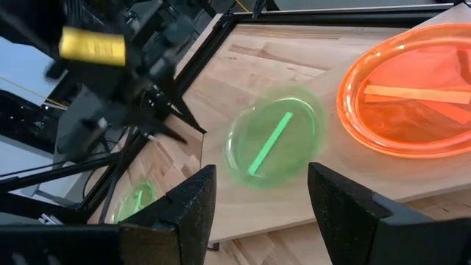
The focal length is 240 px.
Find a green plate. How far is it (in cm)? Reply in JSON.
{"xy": [275, 138], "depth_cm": 34.1}
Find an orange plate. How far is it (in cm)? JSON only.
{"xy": [405, 94], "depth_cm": 25.7}
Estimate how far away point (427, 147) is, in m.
0.214
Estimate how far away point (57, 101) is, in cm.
280.5
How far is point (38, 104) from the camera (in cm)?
272.6
